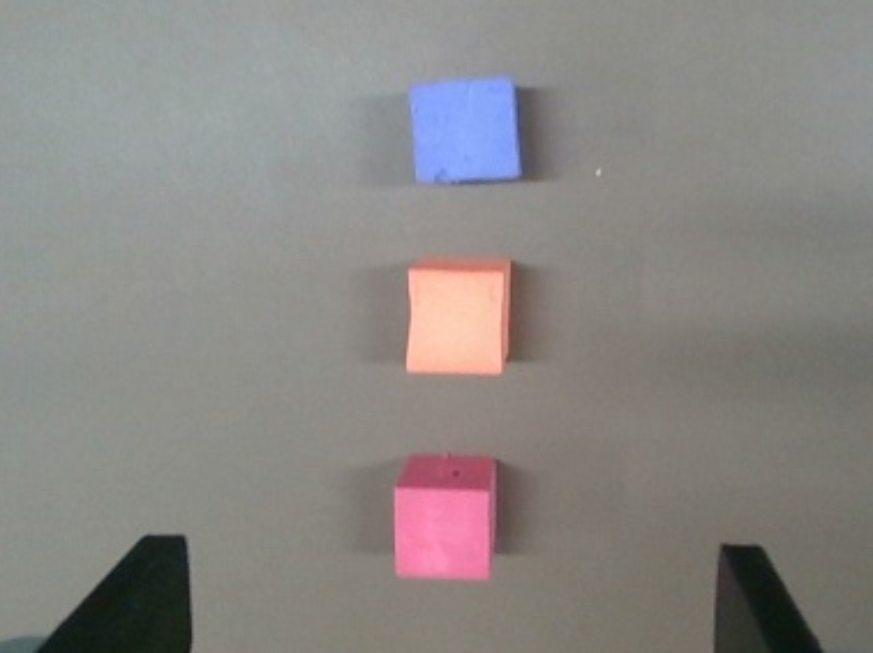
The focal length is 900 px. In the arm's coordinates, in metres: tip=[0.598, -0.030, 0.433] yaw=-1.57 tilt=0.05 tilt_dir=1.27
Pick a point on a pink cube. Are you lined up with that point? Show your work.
Pink cube: at (444, 490)
Spot straight below the gripper: (530, 302)
Offset right in the picture ~ -0.053 m
Offset up in the picture ~ -0.111 m
Picture right, in the arm's axes = (cos(yaw), sin(yaw)) = (cos(-1.57), sin(-1.57)) = (0.001, -1.000)
Picture up, in the arm's axes = (-sin(yaw), cos(yaw)) = (1.000, 0.001)
Move = offset right * picture right + offset up * picture up = -0.053 * (0.001, -1.000) + (-0.111) * (1.000, 0.001) = (-0.111, 0.053) m
Goal = tip + move = (0.598, -0.030) + (-0.111, 0.053) = (0.487, 0.023) m
Distance to move = sqrt((-0.111)**2 + 0.053**2) = 0.123 m
Lined up (within 0.02 m)? 0.123 >= 0.02, so no
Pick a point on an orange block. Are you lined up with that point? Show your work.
Orange block: at (460, 294)
Spot straight below the gripper: (530, 302)
Offset right in the picture ~ -0.039 m
Offset up in the picture ~ 0.014 m
Picture right, in the arm's axes = (cos(yaw), sin(yaw)) = (cos(-1.57), sin(-1.57)) = (0.001, -1.000)
Picture up, in the arm's axes = (-sin(yaw), cos(yaw)) = (1.000, 0.001)
Move = offset right * picture right + offset up * picture up = -0.039 * (0.001, -1.000) + 0.014 * (1.000, 0.001) = (0.014, 0.039) m
Goal = tip + move = (0.598, -0.030) + (0.014, 0.039) = (0.612, 0.009) m
Distance to move = sqrt(0.014**2 + 0.039**2) = 0.041 m
Lined up (within 0.02 m)? 0.041 >= 0.02, so no
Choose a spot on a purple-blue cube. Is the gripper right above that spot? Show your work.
Purple-blue cube: at (465, 121)
Spot straight below the gripper: (530, 302)
Offset right in the picture ~ -0.035 m
Offset up in the picture ~ 0.116 m
Picture right, in the arm's axes = (cos(yaw), sin(yaw)) = (cos(-1.57), sin(-1.57)) = (0.001, -1.000)
Picture up, in the arm's axes = (-sin(yaw), cos(yaw)) = (1.000, 0.001)
Move = offset right * picture right + offset up * picture up = -0.035 * (0.001, -1.000) + 0.116 * (1.000, 0.001) = (0.116, 0.035) m
Goal = tip + move = (0.598, -0.030) + (0.116, 0.035) = (0.714, 0.005) m
Distance to move = sqrt(0.116**2 + 0.035**2) = 0.121 m
Lined up (within 0.02 m)? 0.121 >= 0.02, so no
